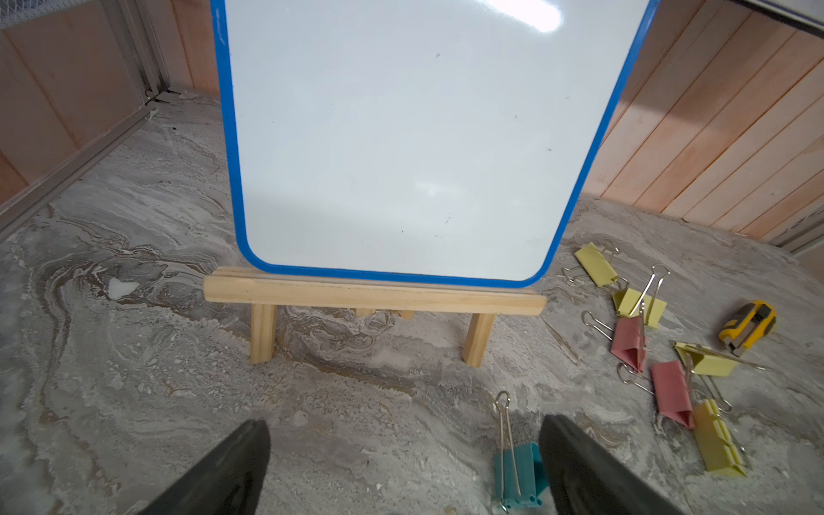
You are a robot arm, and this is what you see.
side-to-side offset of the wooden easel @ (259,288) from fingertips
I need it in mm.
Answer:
left by 86 mm
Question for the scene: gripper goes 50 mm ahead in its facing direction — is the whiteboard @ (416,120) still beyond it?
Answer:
yes
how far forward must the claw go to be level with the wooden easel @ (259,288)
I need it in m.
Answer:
0.083 m
